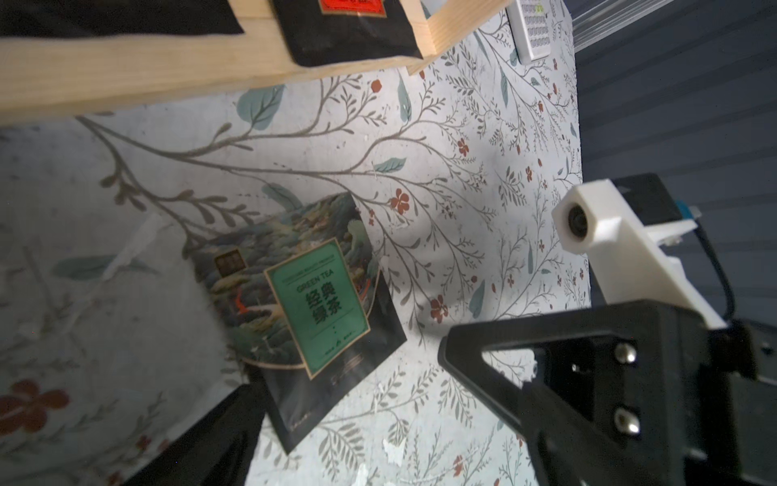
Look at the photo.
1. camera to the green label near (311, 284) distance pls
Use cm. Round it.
13
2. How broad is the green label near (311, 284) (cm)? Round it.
4
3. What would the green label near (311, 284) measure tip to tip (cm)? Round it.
5
